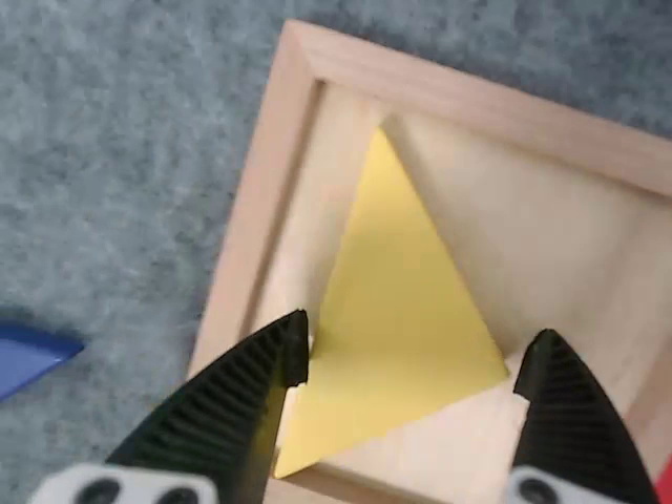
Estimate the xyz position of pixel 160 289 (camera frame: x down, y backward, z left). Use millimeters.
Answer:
(11, -135, 53)

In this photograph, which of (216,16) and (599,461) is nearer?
(599,461)

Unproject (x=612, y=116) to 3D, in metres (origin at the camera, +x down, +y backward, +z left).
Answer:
(-0.032, -0.111, -0.062)

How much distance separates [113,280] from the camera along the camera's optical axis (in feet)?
0.45

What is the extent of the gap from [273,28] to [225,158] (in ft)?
0.11

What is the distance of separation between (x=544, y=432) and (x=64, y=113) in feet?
0.45

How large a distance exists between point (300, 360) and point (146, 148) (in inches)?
2.73

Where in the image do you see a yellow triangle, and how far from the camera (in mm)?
(403, 314), 117 mm

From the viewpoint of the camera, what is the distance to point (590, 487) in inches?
2.93

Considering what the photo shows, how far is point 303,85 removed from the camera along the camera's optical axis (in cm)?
11.0

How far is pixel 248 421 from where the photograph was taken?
8.9 cm

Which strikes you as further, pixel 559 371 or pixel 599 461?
pixel 559 371

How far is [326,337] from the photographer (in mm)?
123

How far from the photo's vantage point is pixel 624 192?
0.11 m

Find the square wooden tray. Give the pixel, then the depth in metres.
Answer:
[289,137], 0.114 metres

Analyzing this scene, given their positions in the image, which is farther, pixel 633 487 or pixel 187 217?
pixel 187 217

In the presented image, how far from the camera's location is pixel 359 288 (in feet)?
0.39

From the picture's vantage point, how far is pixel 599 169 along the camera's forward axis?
0.11 metres
